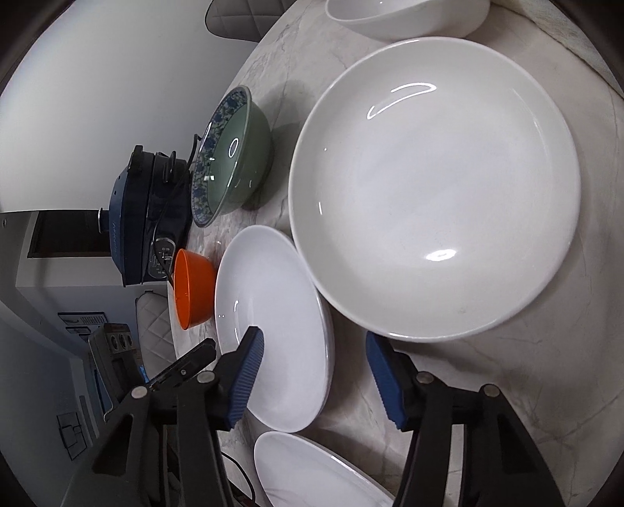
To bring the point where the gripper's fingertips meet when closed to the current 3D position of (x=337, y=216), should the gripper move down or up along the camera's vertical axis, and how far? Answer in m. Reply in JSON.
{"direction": "up", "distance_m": 0.070}

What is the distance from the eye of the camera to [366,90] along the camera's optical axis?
0.385 feet

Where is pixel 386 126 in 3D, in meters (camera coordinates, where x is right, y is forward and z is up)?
(0.044, 0.120, 0.086)

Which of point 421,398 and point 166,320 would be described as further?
point 166,320

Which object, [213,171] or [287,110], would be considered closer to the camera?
[287,110]

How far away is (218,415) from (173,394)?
0.024 m

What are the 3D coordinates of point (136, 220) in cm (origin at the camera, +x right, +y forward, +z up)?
(-32.5, 34.5, 8.9)

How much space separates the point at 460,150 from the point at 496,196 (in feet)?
0.096

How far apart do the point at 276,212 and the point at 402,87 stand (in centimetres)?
14.4

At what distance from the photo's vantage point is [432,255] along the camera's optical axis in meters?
0.105

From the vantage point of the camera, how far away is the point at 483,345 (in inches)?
3.31

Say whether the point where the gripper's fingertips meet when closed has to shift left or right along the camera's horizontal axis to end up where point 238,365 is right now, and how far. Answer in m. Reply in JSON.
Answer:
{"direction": "left", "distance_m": 0.031}

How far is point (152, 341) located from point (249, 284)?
1.077 m

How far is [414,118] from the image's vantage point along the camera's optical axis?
0.106 m

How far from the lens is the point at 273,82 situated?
218mm

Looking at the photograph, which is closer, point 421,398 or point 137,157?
point 421,398

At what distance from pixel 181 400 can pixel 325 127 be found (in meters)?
0.162

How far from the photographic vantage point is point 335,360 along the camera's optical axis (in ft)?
0.498

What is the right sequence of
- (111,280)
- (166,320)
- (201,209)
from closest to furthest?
(201,209) < (166,320) < (111,280)

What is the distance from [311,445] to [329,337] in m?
0.084

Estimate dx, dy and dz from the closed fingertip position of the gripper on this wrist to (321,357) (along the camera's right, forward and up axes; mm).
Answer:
(5, 32, -26)

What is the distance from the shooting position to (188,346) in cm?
47.9

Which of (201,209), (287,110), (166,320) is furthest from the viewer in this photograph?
(166,320)

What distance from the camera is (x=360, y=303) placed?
0.111m

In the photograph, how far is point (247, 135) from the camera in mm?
147

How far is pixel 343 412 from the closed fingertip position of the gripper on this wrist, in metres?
0.069

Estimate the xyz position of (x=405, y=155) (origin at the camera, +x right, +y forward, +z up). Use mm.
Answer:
(51, 113, 62)
